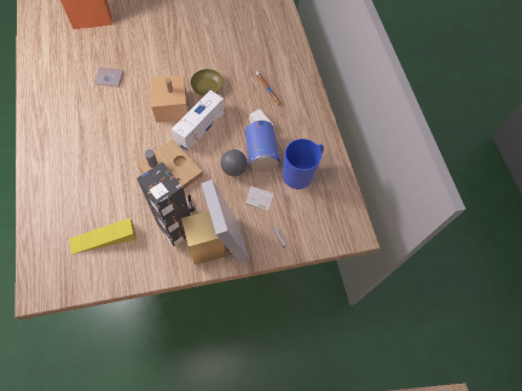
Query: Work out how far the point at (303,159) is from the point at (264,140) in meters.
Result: 0.117
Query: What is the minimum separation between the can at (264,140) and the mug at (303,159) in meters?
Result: 0.011
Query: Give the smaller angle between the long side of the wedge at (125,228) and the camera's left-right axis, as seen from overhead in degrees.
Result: 15
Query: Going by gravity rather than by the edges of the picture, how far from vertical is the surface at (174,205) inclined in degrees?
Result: 0
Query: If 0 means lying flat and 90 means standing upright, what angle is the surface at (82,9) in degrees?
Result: 90
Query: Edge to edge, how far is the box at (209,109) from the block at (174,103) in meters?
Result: 0.019
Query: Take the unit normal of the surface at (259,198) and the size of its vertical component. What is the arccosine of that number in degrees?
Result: 8
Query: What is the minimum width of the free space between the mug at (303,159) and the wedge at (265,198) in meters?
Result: 0.041
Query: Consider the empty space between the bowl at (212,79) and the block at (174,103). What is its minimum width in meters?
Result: 0.015
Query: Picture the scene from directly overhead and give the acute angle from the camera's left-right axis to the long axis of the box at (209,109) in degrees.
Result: 54
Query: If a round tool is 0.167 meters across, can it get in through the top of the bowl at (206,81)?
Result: no
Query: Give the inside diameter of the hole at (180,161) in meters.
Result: 0.033
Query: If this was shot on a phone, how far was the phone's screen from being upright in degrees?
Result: 62
